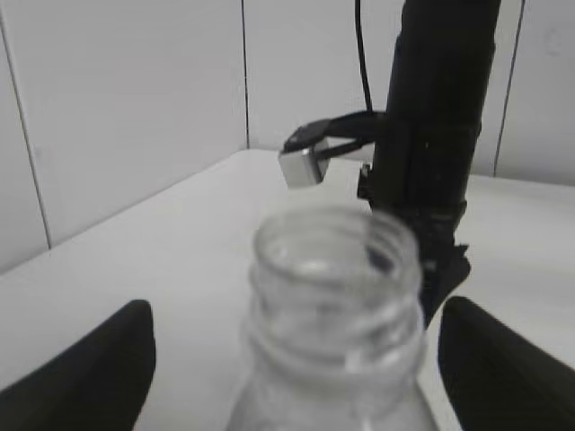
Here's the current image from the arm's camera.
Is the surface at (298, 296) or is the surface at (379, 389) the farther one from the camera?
The surface at (298, 296)
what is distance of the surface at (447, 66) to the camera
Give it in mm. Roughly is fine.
236 mm
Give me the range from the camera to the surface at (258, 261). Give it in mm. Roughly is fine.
411 mm
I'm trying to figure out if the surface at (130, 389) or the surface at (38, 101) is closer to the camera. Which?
The surface at (130, 389)
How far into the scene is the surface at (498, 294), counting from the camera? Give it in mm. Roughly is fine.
369 mm
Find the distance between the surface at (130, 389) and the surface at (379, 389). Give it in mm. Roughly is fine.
209 mm
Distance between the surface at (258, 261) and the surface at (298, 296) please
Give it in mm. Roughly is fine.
71 mm
